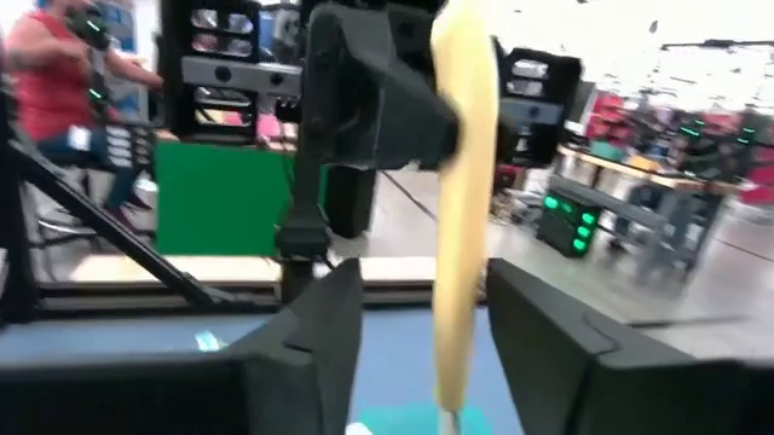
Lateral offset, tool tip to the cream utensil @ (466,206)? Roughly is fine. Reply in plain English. Something like 1 centimetre to the right.
